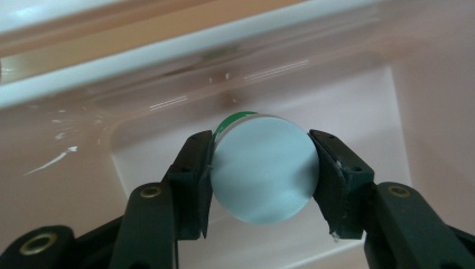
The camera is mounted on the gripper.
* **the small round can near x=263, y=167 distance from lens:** 8.9 centimeters
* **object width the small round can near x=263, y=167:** 4.0 centimeters
